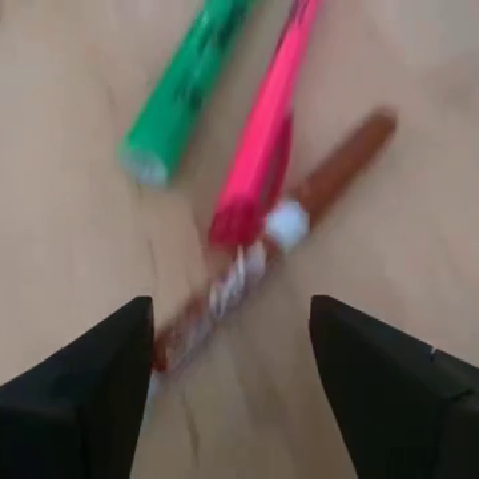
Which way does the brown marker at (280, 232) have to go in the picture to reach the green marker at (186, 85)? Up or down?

Up.

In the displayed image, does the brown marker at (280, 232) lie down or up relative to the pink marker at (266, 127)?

Down.

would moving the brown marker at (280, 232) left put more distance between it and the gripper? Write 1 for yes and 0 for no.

0

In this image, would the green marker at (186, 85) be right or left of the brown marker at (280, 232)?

Left.

